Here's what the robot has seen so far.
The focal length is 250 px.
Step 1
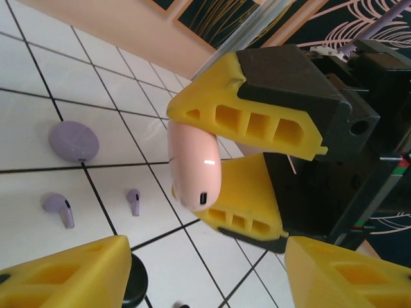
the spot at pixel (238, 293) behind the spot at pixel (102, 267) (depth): 25 centimeters
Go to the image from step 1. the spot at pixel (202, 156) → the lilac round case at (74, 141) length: 20 centimeters
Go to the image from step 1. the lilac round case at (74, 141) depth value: 26 centimeters
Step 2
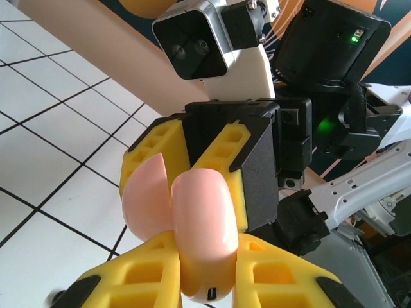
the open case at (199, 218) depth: 7 centimeters
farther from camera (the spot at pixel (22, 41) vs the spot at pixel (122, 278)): the spot at pixel (22, 41)
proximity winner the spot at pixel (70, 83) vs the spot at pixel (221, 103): the spot at pixel (221, 103)
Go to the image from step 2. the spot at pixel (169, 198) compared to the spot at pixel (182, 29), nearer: the spot at pixel (169, 198)
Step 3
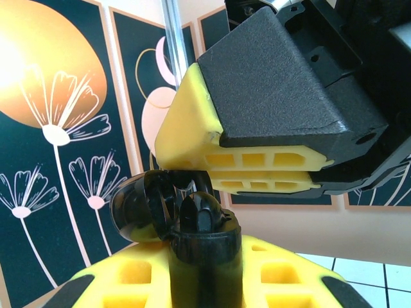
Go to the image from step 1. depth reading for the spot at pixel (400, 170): 10 centimeters
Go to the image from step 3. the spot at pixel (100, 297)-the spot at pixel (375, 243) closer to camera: the spot at pixel (100, 297)
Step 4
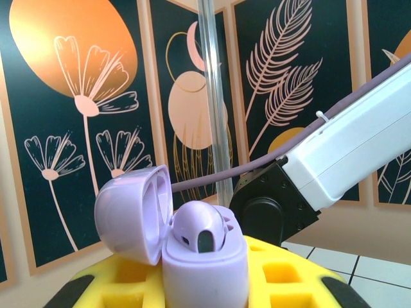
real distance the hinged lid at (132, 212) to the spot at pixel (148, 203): 1 centimeter
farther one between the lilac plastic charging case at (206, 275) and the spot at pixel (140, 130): the spot at pixel (140, 130)
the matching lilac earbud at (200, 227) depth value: 6 centimeters
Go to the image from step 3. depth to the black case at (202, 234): 6 centimeters
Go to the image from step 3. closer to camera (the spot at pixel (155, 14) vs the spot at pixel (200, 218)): the spot at pixel (200, 218)
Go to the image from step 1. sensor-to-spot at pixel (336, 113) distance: 8 centimeters
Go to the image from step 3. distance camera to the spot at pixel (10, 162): 45 centimeters
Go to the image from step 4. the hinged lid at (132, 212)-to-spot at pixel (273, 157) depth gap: 16 centimeters
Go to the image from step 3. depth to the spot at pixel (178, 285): 6 centimeters
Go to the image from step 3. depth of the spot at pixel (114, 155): 64 centimeters
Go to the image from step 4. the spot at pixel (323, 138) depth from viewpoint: 20 centimeters
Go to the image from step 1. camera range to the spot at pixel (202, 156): 10 centimeters
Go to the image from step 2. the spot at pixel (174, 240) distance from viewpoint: 8 centimeters
